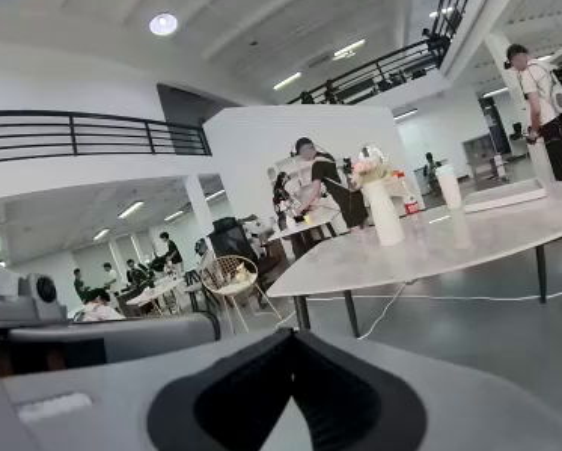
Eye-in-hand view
Depth-wise, which is further back, the vase at <383, 211> or the spot at pixel <387, 15>? Answer: The spot at pixel <387, 15>
Is it the case that the spot at pixel <122, 119> is closer to the camera than the spot at pixel <333, 322>? True or false? Answer: False
Would you say the spot at pixel <130, 207> or the spot at pixel <121, 174> is farther from the camera? Answer: The spot at pixel <130, 207>
How far into the scene is the spot at pixel <371, 142>, counting from the camera? (Unit: cm) Write numbers in words. Answer: Three hundred eighty-one centimetres
what is distance of the spot at pixel <155, 116> to the camera
(Unit: cm) Write numbers in words. Answer: Four hundred fifty-nine centimetres
I'd like to know the distance between the vase at <383, 211> and the spot at pixel <122, 119>. (Unit: cm) Write numbers in words. Answer: Four hundred ninety-three centimetres
